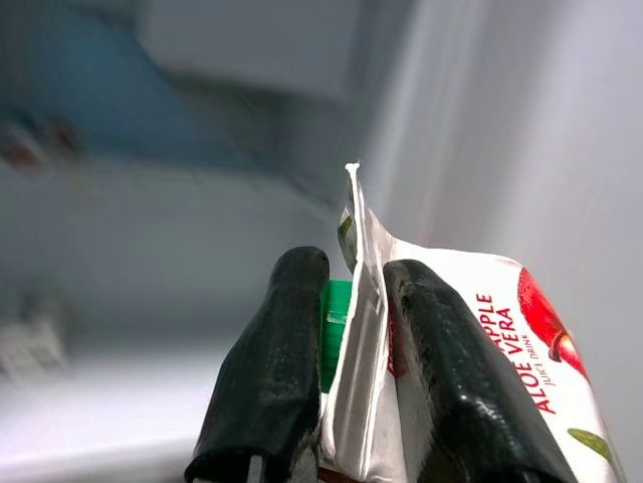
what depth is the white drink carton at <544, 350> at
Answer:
around 0.12 meters
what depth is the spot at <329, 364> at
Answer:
around 0.08 meters
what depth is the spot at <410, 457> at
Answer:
around 0.07 meters
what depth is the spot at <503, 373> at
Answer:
around 0.06 meters
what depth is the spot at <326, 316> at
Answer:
around 0.09 meters
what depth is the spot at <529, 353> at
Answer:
around 0.11 meters
